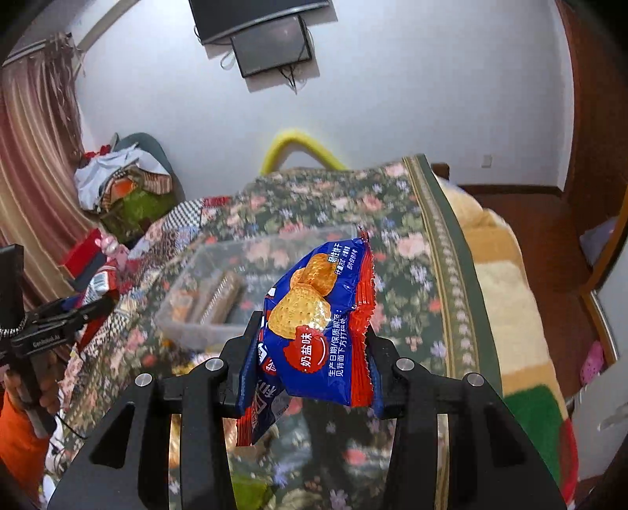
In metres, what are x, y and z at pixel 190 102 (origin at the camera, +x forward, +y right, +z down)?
(1.152, -0.727, -0.988)

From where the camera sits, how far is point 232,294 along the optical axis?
0.345m

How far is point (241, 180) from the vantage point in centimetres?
151.3

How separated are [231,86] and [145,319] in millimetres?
1336

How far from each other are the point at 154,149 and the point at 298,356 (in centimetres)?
176.3

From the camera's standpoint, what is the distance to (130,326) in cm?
41.6

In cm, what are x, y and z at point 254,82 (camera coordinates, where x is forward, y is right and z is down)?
(107.2, -29.6, -100.3)

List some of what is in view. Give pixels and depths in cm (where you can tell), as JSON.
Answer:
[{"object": "flowered bedspread", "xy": [392, 219], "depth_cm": 40.6}, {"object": "striped blanket", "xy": [510, 297], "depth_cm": 23.5}, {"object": "clear plastic bin", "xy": [220, 290]}, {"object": "yellow tube", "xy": [290, 137], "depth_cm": 127.9}]

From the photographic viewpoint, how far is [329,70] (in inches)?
39.15

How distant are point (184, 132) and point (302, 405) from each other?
166.7cm

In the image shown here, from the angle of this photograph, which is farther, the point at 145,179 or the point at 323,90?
the point at 145,179

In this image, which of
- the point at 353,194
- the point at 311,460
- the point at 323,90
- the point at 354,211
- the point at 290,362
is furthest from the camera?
the point at 323,90

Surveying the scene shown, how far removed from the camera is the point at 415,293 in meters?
0.282

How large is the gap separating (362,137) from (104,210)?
5.472ft

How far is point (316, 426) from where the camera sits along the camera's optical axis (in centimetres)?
19.2

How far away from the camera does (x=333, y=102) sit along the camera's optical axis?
1.125 meters

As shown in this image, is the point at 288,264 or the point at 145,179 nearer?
the point at 288,264

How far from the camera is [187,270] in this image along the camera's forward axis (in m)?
0.333
